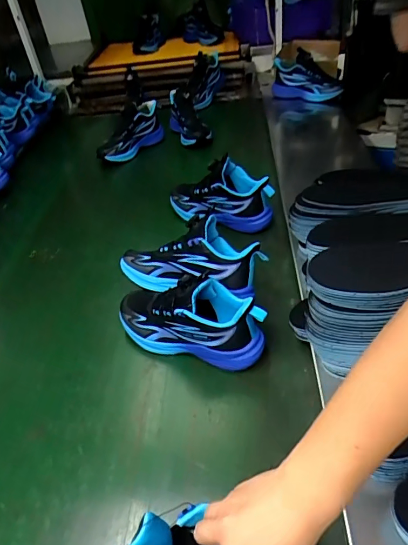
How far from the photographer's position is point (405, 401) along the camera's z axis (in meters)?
0.277

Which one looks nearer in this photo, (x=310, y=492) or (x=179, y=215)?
(x=310, y=492)

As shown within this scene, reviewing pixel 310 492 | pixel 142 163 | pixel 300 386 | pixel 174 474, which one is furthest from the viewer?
pixel 142 163

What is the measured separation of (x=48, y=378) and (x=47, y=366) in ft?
0.082

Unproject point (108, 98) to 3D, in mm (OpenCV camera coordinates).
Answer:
(-347, -630, 1497)

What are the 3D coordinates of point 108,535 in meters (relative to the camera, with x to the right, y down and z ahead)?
(-0.108, 0.299, 0.470)

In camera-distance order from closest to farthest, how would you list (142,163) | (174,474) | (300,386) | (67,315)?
(174,474), (300,386), (67,315), (142,163)

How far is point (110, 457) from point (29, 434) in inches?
5.68

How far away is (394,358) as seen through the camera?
0.909ft

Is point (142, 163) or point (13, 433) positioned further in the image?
point (142, 163)

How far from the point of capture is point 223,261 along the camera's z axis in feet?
2.123

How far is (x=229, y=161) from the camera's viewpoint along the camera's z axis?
2.703 ft

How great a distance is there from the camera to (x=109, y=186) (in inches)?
44.67

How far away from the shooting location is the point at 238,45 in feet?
4.743

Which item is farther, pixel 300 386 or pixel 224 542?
pixel 300 386

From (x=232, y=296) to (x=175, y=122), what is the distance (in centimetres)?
78.1

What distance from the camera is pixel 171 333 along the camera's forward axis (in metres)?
0.621

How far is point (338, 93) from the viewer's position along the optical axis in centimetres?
125.3

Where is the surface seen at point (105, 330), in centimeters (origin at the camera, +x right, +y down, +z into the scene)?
(-17.5, 10.3, 73.3)

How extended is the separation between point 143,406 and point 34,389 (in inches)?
8.04

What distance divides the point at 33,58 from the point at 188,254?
1233 millimetres

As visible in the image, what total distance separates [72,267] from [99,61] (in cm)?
112.9

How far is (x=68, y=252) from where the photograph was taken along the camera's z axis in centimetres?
89.6
